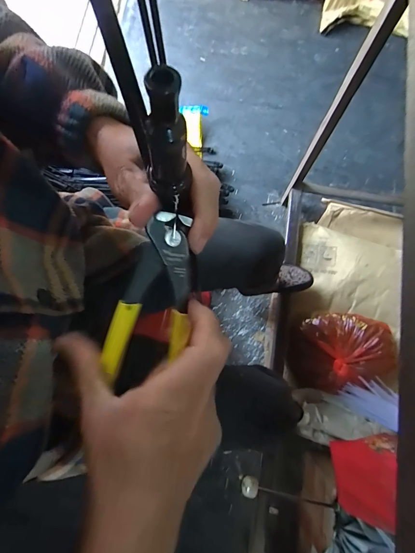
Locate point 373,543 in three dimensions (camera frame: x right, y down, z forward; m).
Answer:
(0.379, 0.609, 0.668)

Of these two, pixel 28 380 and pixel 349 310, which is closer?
pixel 28 380

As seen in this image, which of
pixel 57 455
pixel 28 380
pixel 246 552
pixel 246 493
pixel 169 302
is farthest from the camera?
pixel 246 552

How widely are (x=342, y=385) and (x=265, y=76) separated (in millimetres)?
1261

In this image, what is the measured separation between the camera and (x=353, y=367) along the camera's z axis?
852 millimetres

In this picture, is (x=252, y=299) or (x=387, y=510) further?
(x=252, y=299)

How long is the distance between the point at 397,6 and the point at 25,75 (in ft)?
1.718

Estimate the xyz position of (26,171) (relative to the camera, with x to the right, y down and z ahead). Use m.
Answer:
(-0.138, -0.080, 0.224)

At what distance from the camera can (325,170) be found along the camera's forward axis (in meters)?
1.211

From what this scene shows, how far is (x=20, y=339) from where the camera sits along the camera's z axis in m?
0.208

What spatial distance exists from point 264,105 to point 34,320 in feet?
4.276

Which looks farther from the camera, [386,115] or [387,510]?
[386,115]

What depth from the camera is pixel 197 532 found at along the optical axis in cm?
110.6

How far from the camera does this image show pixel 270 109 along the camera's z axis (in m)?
1.209

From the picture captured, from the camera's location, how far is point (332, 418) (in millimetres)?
957

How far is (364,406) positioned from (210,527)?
860 millimetres

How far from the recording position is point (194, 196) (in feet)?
0.542

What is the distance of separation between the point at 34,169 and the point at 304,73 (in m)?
1.433

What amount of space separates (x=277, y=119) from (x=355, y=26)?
604mm

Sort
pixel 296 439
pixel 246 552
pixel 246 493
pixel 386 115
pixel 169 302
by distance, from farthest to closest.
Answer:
pixel 386 115 → pixel 296 439 → pixel 246 552 → pixel 246 493 → pixel 169 302

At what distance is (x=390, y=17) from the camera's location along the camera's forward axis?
17.61 inches

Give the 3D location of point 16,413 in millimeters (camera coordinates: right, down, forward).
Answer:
(-132, 95, 202)

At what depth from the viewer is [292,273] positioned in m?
0.869
